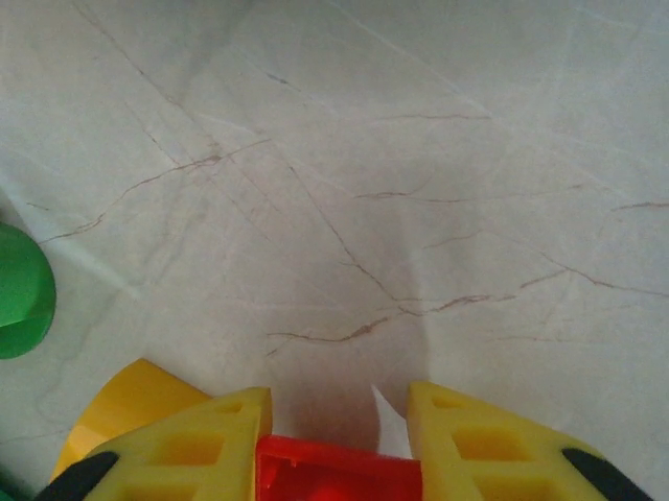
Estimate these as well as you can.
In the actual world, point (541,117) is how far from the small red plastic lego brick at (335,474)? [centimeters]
~8.1 cm

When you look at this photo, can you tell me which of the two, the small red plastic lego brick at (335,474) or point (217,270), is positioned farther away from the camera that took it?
I'd go with point (217,270).

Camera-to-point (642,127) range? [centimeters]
It's roughly 8.1 cm from the lens.

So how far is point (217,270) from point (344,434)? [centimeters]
~5.0 cm

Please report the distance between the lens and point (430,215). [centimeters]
I'd estimate 9.0 cm.

